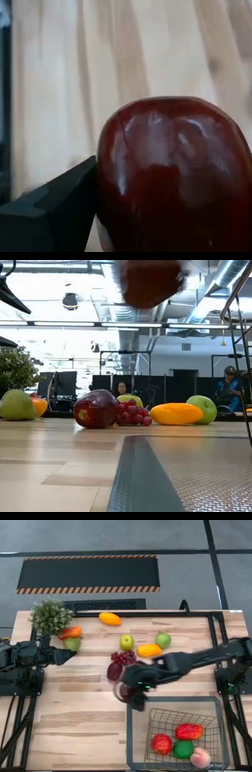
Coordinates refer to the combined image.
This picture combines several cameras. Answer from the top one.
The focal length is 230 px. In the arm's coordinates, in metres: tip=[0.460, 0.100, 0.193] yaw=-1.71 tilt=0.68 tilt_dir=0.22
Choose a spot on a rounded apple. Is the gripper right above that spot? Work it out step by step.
Rounded apple: pixel (174, 174)
Spot straight below the gripper: (167, 165)
Gap right in the picture ≈ 0.008 m
Gap up in the picture ≈ -0.006 m
Picture right, in the arm's axes = (cos(yaw), sin(yaw)) = (cos(-1.71), sin(-1.71)) = (-0.139, -0.990)
Picture up, in the arm's axes = (-sin(yaw), cos(yaw)) = (0.990, -0.139)
Move = gap right × picture right + gap up × picture up = 0.008 × (-0.139, -0.990) + (-0.006) × (0.990, -0.139) = (-0.007, -0.007) m
Target = tip + move = (0.460, 0.100) + (-0.007, -0.007) = (0.453, 0.093) m
Length of the move = √((-0.007)² + (-0.007)²) = 0.010 m
Lined up (within 0.02 m)? 0.010 < 0.02, so yes
